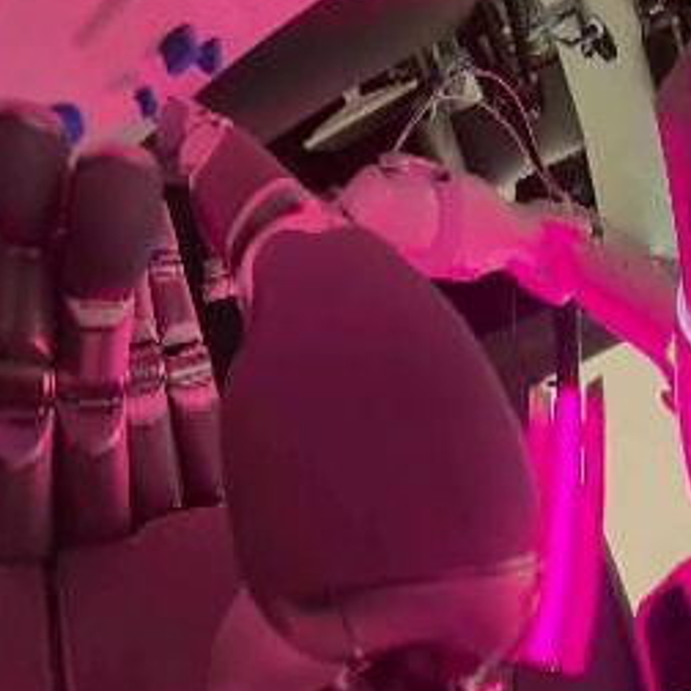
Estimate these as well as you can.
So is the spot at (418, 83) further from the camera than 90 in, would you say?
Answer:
no
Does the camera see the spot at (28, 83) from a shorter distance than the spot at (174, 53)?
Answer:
yes
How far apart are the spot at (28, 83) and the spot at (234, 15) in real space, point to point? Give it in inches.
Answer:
5.5
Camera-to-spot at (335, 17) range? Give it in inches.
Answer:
12.0
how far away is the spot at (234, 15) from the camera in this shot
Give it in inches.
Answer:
7.8
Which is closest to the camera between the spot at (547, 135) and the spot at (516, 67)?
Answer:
spot at (516, 67)
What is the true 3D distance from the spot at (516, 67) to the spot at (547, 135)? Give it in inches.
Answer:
43.6
